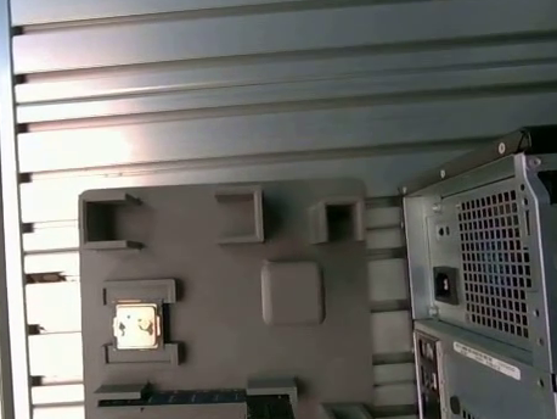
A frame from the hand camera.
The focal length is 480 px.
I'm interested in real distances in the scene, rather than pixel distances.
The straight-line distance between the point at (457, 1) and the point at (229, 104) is 19.7 cm.
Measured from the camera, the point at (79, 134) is 37.0 cm away.
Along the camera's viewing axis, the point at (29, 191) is 36.4 cm out.
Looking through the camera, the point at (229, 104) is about 37.9 cm away.
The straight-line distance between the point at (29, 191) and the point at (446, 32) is 35.1 cm.
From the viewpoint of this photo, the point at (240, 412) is 34.8 cm away.
